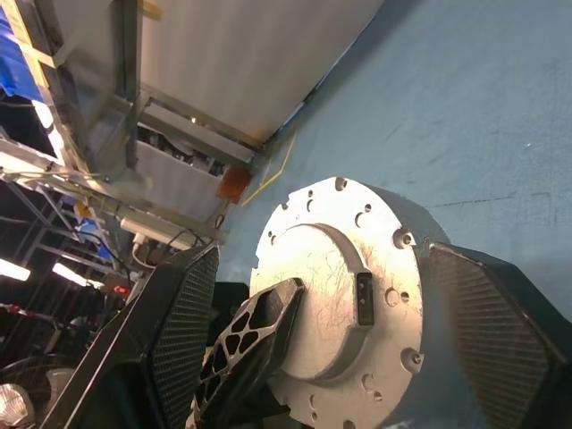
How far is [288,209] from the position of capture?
0.150m

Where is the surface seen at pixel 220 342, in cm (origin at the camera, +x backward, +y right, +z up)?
(-13.6, -2.4, -4.9)

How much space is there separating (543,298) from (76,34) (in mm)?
550

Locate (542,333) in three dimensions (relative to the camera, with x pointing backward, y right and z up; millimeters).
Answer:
(-62, 47, -21)

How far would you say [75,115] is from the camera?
1.924 feet

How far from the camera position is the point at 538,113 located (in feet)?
0.637

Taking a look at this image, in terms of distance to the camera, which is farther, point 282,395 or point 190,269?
point 282,395

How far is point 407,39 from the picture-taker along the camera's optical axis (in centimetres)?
40.5

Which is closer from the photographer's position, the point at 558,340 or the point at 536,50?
the point at 558,340

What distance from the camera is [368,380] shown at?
3.91 inches

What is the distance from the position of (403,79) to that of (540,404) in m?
0.369

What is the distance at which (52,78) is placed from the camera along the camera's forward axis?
0.452 m

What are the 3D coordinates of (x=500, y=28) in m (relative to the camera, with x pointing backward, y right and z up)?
(-0.254, 0.160, 0.139)

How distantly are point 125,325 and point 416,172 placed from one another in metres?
0.259

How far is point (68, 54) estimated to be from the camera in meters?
0.433

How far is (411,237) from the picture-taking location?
0.099 metres

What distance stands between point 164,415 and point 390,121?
0.349 m

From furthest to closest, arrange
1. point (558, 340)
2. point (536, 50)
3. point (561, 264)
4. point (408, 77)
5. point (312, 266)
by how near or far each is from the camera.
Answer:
point (408, 77)
point (536, 50)
point (561, 264)
point (312, 266)
point (558, 340)

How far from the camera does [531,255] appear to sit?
16.6cm

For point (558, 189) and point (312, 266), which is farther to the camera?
point (558, 189)

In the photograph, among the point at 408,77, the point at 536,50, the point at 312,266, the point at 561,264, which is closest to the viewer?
the point at 312,266

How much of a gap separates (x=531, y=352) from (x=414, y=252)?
37mm

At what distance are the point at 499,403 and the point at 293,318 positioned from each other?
0.062 metres
